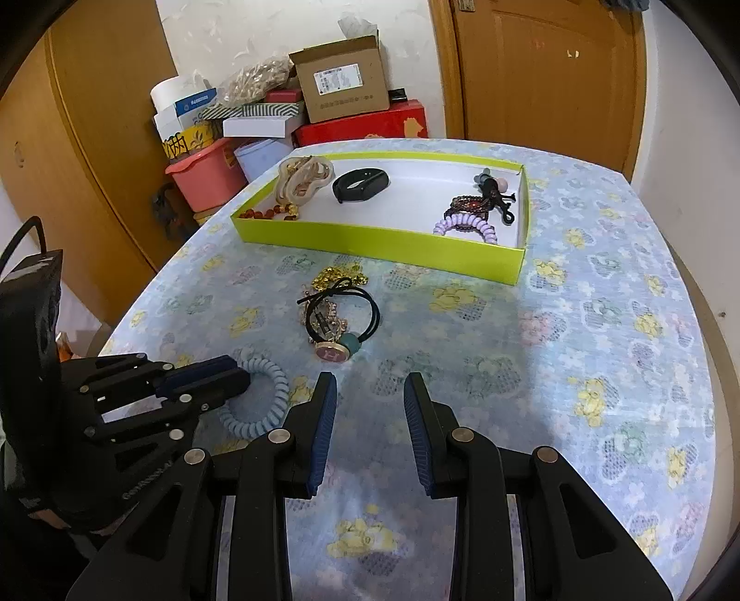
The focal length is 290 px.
- What's the camera depth reading for the spot at [411, 110]? Give it in cm. Leave out the unit.
= 68.0
- What's the camera depth reading for the spot at [340, 540]? Give it in cm. Leave out the unit.
= 10.5
- What's the camera depth reading for the spot at [323, 490]? Give it in cm. Leave out the unit.
= 12.4
- What's the camera depth reading for the spot at [469, 293]? Give it in cm. Leave out the unit.
= 18.8
- What's the camera depth reading for the spot at [534, 147]? Give it in cm. Leave out the unit.
= 80.3
- What's the camera depth reading for the spot at [335, 214]? Give it in cm. Leave out the unit.
= 28.1
